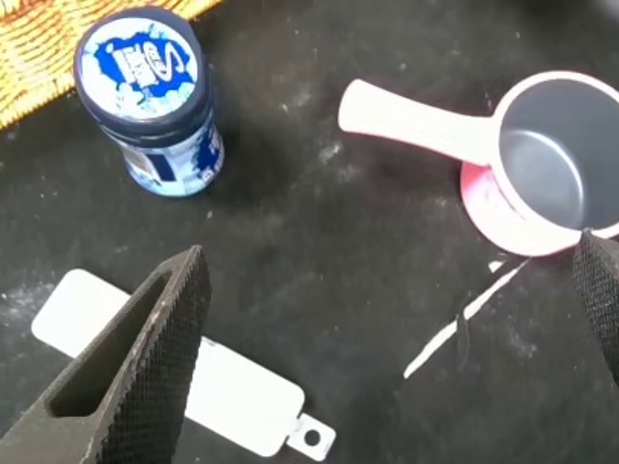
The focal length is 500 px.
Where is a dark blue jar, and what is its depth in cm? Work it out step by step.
Pixel: (141, 66)
Endpoints: (103, 129), (208, 76)
Size in pixels = √((208 - 103)² + (129 - 76)²) = 118 px
True size ≈ 4.4 cm
Distance from the camera = focal length × true size / size in pixels = 500 × 4.4 / 118 = 18.6 cm
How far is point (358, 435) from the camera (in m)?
0.248
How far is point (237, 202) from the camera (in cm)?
26.1
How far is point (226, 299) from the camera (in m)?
0.250
